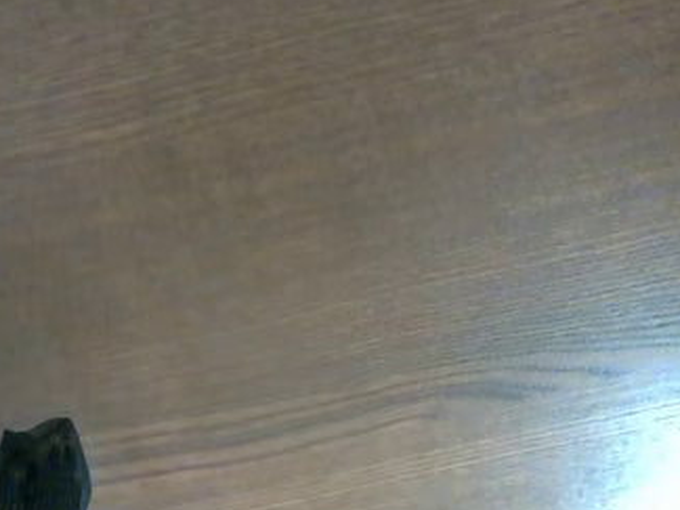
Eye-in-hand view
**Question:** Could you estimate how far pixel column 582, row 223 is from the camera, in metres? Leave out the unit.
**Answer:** 0.329

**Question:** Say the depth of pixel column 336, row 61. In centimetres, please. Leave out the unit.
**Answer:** 33.1

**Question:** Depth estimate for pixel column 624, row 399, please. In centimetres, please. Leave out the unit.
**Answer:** 34.0

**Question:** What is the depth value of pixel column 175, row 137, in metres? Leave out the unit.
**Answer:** 0.344

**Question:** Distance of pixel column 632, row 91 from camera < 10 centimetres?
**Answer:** Nope

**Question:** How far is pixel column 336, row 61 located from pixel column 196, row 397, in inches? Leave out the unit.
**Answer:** 7.3

